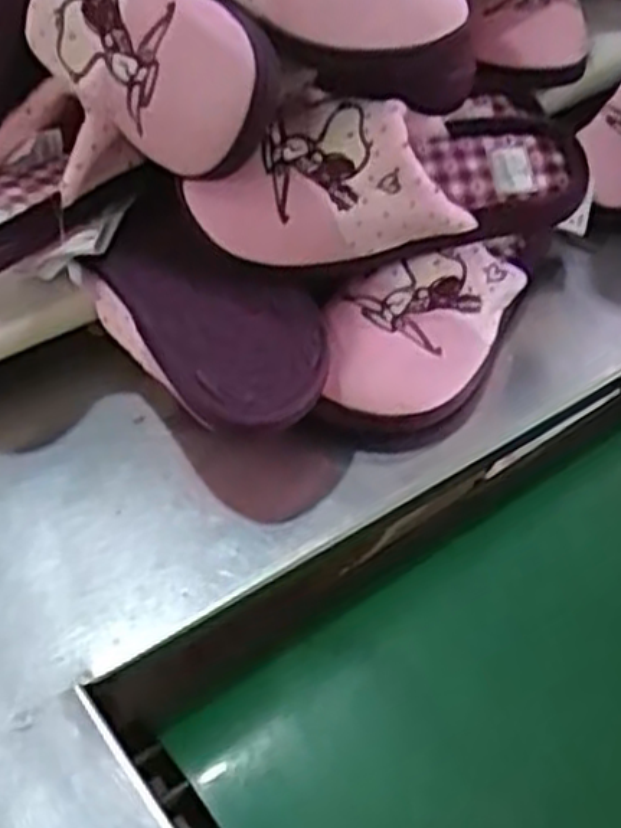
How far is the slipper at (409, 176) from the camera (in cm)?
58.7
